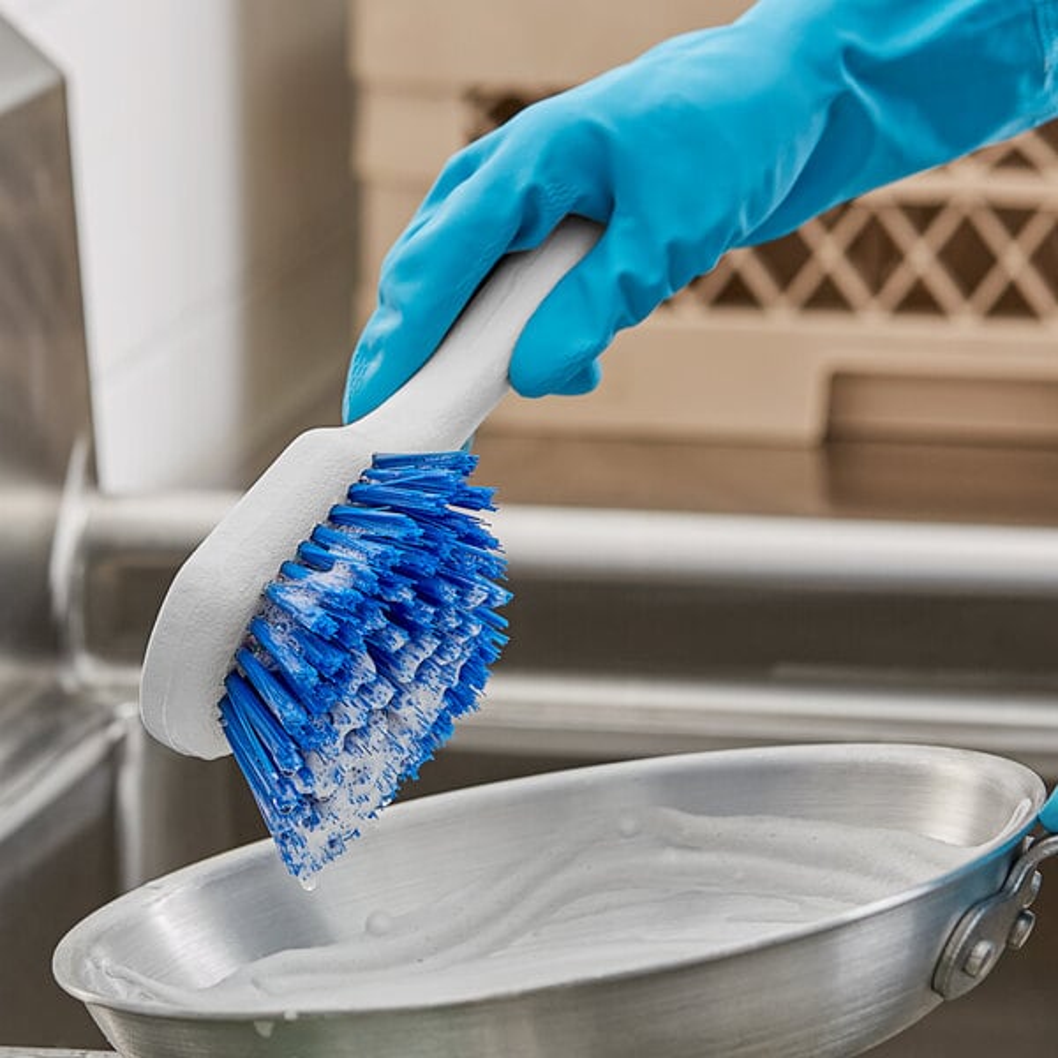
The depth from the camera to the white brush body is 913 mm.
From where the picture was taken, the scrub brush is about 892 mm away.
